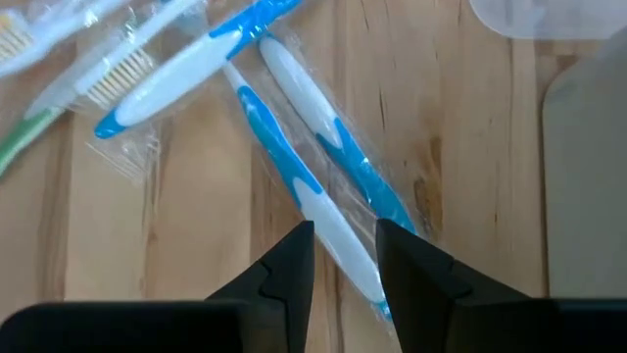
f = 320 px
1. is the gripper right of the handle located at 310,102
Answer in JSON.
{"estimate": true}
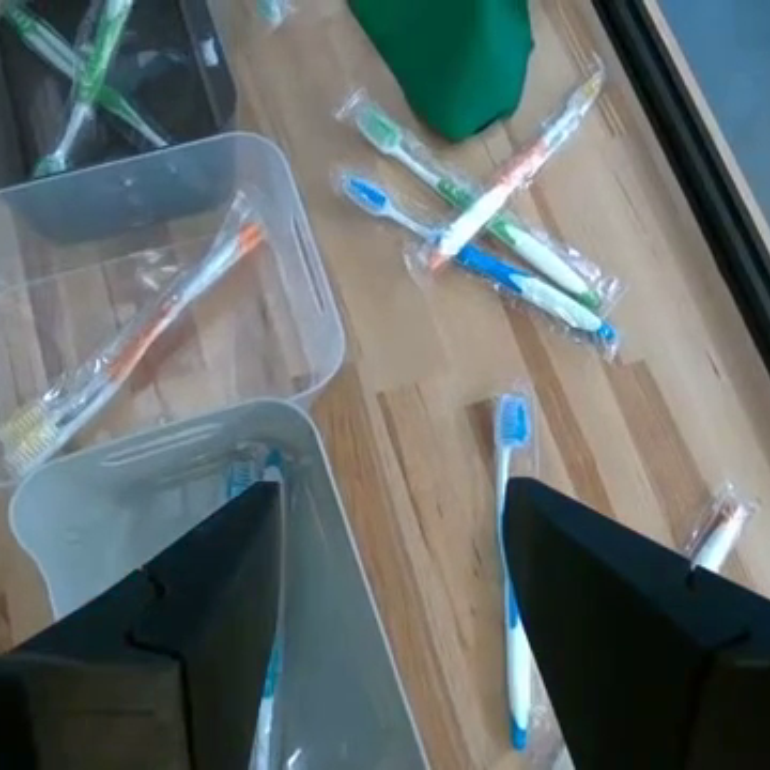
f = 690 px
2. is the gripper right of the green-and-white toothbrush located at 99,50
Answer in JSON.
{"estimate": true}
